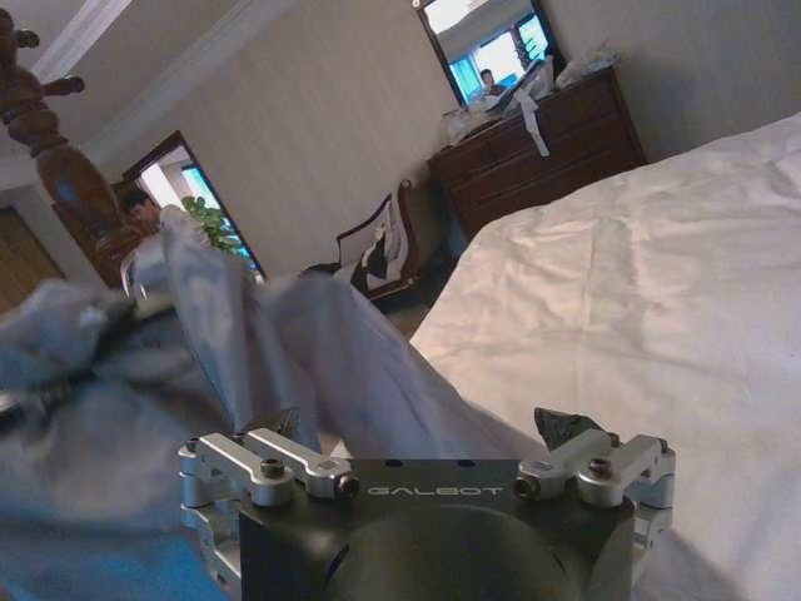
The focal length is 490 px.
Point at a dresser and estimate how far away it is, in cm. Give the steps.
Pixel: (491, 175)
Edges: (444, 194), (627, 115)
Span in pixels = sqrt((627 - 444)^2 + (194 - 115)^2) = 199 px
Physical span ≈ 114.5 cm
Distance = focal length * physical span / span in pixels = 490 * 114.5 / 199 = 281.9 cm
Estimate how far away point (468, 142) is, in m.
3.037
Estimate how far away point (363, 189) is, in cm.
397.8
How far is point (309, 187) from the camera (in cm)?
414.8
